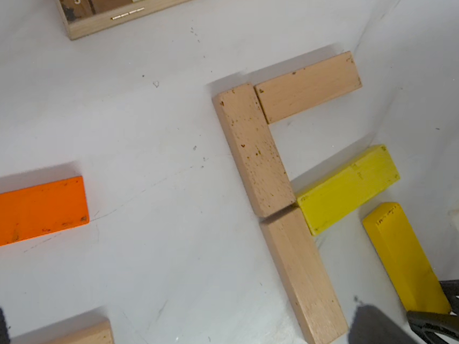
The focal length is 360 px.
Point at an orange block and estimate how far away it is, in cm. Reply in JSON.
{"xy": [15, 216], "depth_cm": 22.1}
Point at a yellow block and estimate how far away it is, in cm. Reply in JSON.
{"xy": [387, 225], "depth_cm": 27.6}
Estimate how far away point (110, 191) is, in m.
0.249
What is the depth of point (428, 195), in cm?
30.7
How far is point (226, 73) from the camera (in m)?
0.280
